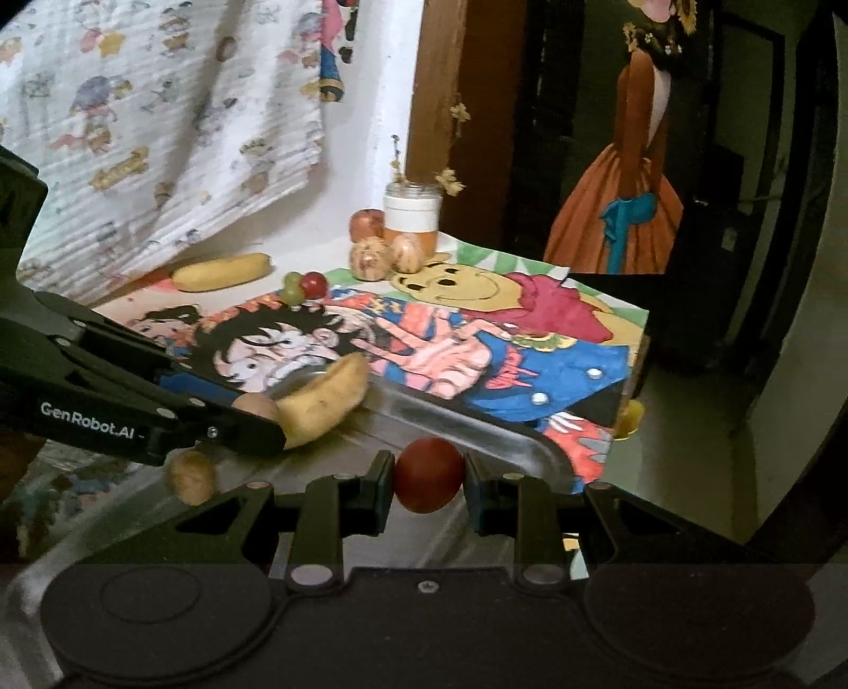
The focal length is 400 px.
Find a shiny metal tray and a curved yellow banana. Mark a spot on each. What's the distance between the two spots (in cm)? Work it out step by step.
Shiny metal tray: at (477, 424), depth ≈ 24.2 cm
Curved yellow banana: at (323, 404), depth ≈ 23.2 cm
Gap across the image ≈ 9.4 cm
Depth gap = 24.2 − 23.2 = 1.0 cm
Total distance = √(gap across the image² + depth gap²) = √(9.4² + 1.0²) = 9.5 cm
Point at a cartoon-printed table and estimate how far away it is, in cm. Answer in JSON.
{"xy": [530, 371], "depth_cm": 30.4}
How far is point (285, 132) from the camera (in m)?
0.421
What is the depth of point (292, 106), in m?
0.409
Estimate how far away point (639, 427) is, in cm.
128.6
